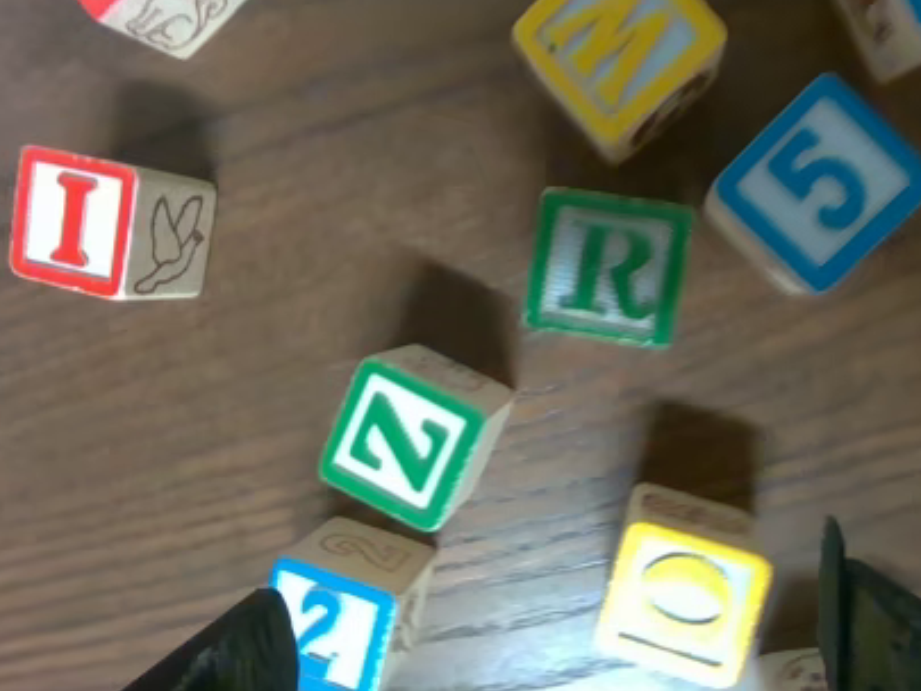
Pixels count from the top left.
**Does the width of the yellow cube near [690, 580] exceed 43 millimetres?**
no

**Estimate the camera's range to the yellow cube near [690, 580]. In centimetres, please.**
15 centimetres

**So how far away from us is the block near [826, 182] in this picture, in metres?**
0.14 metres

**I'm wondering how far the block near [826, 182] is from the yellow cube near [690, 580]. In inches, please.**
3 inches

